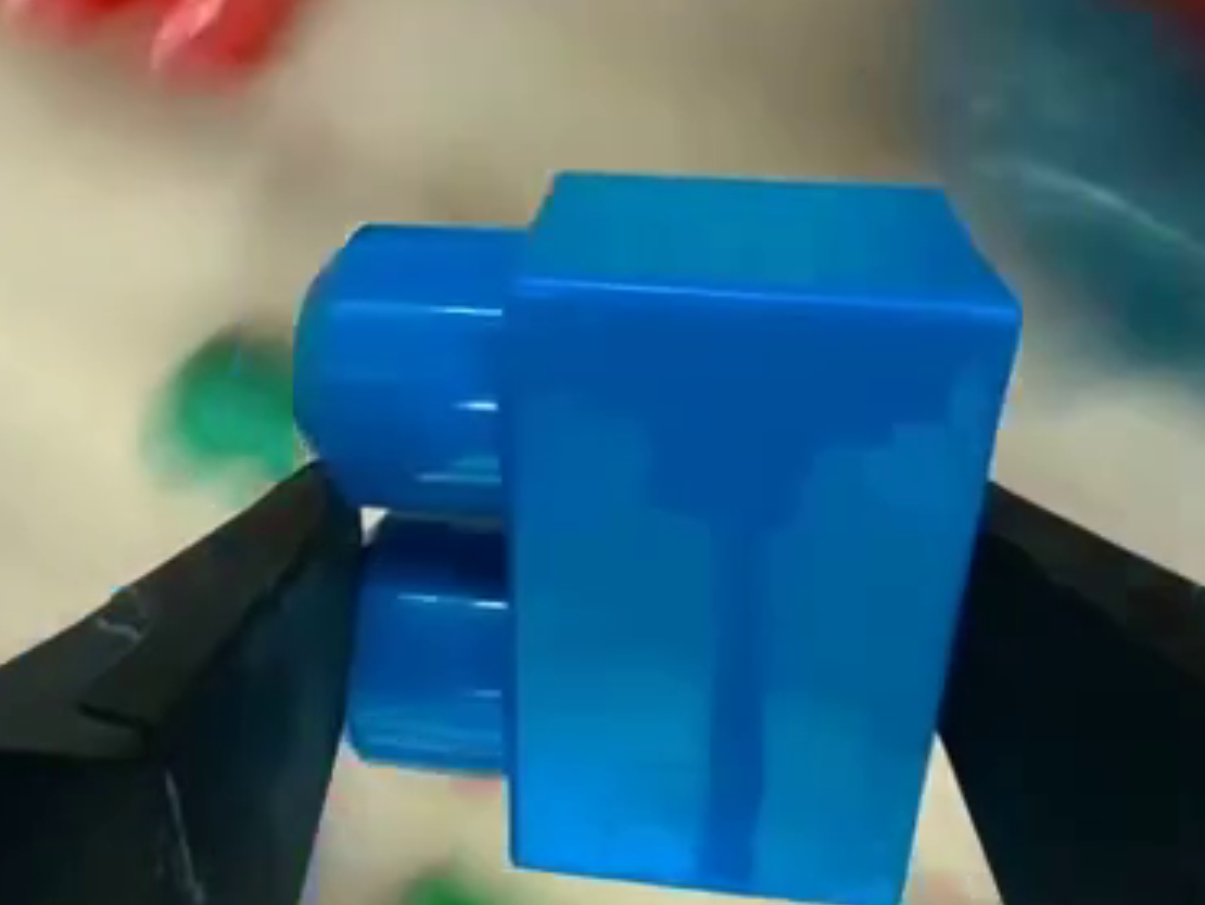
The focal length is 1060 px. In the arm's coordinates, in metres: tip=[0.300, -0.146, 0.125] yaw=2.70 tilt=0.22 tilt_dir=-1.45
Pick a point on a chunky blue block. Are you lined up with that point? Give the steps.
Chunky blue block: pixel (708, 392)
Where the gripper would land: (651, 509)
Error right in the picture ≈ 0.004 m
Error up in the picture ≈ 0.019 m
Picture right, in the arm's axes = (cos(yaw), sin(yaw)) = (cos(2.70), sin(2.70)) = (-0.904, 0.427)
Picture up, in the arm's axes = (-sin(yaw), cos(yaw)) = (-0.427, -0.904)
Move = error right × picture right + error up × picture up = 0.004 × (-0.904, 0.427) + 0.019 × (-0.427, -0.904) = (-0.012, -0.015) m
Goal = tip + move = (0.300, -0.146) + (-0.012, -0.015) = (0.288, -0.161) m
Distance to move = √((-0.012)² + (-0.015)²) = 0.019 m
Lined up (within 0.02 m)? 0.019 < 0.02, so yes
